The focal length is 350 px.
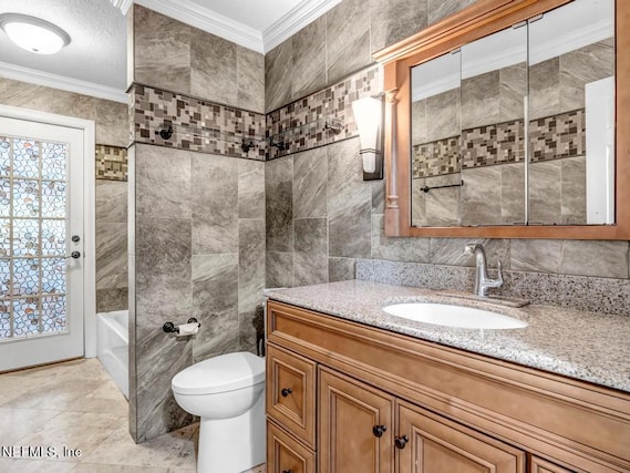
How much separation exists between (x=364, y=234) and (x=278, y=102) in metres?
1.17

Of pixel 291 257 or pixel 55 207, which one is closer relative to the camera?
pixel 291 257

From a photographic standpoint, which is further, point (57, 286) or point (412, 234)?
point (57, 286)

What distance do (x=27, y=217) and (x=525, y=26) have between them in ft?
11.8

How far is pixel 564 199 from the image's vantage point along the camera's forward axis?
118 centimetres

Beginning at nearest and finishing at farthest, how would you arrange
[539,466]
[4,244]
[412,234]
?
[539,466]
[412,234]
[4,244]

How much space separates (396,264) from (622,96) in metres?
0.97

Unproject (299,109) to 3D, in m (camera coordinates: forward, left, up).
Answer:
(2.20, 0.10, 0.80)

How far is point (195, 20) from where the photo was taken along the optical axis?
2.10m

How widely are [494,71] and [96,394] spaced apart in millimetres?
3082

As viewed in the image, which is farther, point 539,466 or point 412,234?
point 412,234

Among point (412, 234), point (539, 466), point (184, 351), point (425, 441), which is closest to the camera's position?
point (539, 466)

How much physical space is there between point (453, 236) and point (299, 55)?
4.99 feet

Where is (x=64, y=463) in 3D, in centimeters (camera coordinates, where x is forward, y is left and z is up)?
(174, 126, -115)

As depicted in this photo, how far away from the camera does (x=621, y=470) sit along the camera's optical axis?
624mm

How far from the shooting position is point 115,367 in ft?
8.73

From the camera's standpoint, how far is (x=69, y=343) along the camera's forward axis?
3103mm

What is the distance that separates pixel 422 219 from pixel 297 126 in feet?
3.48

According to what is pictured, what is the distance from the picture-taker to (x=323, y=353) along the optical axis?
1212 mm

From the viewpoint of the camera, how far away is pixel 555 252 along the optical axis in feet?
3.95

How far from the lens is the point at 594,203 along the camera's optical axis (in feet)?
3.66

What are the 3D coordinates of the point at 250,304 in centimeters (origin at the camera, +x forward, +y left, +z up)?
(242, 45, -47)

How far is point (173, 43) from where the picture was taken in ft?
6.67
